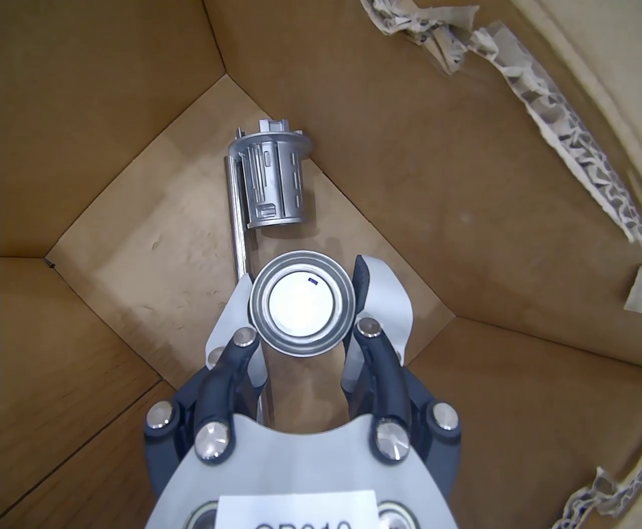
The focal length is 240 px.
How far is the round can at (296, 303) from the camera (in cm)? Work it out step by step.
Real size ≈ 4.0 cm
Opposite edges: (249, 303), (355, 303)
Size in the image = 355 - 249 = 106 px
Distance = focal length · real size / size in the image = 240 · 4.0 / 106 = 9.1 cm
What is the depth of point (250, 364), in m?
0.08
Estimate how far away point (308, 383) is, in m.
0.21
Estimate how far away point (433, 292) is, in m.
0.22
